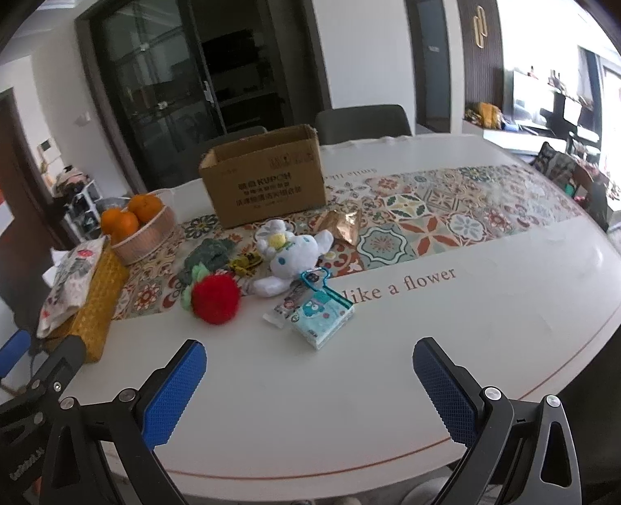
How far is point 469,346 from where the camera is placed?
25.7 centimetres

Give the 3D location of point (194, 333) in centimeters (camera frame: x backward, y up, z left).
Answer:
(-34.4, -12.3, 18.0)

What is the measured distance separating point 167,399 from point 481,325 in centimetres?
35.3

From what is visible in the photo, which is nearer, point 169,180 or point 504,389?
point 504,389

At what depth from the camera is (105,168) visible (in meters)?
1.367

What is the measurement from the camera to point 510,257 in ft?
1.127

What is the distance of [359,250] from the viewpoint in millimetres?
416

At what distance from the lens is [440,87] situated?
2.384 metres

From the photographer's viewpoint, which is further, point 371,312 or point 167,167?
point 167,167

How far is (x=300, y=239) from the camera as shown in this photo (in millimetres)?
377

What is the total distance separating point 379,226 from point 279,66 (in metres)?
1.612

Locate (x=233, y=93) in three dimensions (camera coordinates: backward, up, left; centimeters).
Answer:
(-274.1, 211.5, 100.9)

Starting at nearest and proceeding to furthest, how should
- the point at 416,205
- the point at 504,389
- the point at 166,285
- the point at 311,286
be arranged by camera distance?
the point at 504,389 → the point at 311,286 → the point at 166,285 → the point at 416,205

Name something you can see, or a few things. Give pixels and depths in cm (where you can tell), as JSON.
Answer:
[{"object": "dark green cloth", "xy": [209, 254], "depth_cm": 41.7}, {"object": "patterned cloth pouch", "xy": [85, 289]}, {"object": "open cardboard box", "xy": [265, 182], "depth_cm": 46.8}, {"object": "gold wrapper", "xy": [342, 225], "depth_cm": 43.0}, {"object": "blue tissue pack", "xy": [324, 315], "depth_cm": 30.3}, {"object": "white plush toy", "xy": [289, 254], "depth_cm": 36.2}]

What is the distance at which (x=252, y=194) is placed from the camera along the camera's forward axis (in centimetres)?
48.1

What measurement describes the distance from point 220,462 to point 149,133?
77.36 inches

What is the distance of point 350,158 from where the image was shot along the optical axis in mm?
705

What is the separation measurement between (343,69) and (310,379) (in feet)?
5.438
